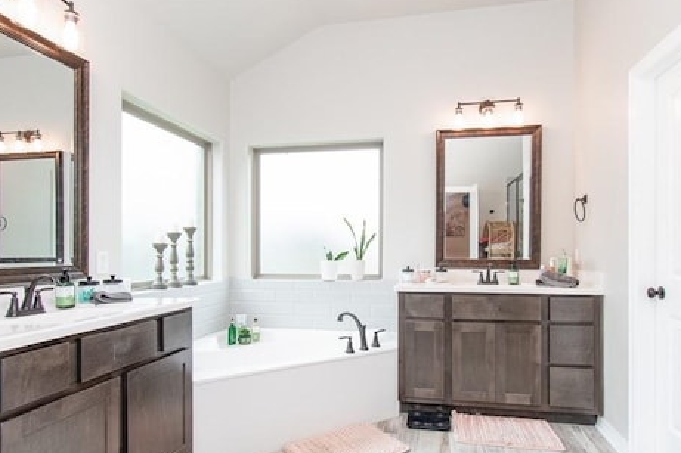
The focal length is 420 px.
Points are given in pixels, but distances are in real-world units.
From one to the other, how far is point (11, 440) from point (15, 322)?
434mm

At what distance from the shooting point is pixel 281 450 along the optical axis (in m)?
2.48

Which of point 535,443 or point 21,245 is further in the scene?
point 535,443

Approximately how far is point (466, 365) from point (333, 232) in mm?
1573

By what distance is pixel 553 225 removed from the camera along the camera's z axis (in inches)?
129

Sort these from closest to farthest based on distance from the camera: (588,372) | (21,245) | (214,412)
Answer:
(21,245), (214,412), (588,372)

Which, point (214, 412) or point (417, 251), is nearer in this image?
point (214, 412)

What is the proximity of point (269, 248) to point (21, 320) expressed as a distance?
238 cm

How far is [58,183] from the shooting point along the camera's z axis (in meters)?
2.07

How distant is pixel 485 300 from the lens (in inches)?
114

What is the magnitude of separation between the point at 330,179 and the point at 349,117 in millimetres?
575

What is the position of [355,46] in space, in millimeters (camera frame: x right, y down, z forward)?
(130, -1560, 3617)

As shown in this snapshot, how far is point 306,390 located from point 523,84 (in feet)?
9.28

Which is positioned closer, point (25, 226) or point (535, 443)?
point (25, 226)

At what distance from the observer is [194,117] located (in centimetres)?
325

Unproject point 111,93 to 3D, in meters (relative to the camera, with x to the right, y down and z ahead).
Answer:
(-1.30, -0.76, 2.40)

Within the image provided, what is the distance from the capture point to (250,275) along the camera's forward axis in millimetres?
3776

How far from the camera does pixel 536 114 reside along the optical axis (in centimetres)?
331

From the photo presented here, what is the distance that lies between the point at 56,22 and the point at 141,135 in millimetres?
897

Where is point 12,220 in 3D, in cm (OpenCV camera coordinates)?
(-143, -3, 186)

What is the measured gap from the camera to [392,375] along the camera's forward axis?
2.98 m

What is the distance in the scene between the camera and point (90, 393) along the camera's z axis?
5.18ft

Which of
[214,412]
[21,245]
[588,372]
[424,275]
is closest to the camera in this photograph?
[21,245]
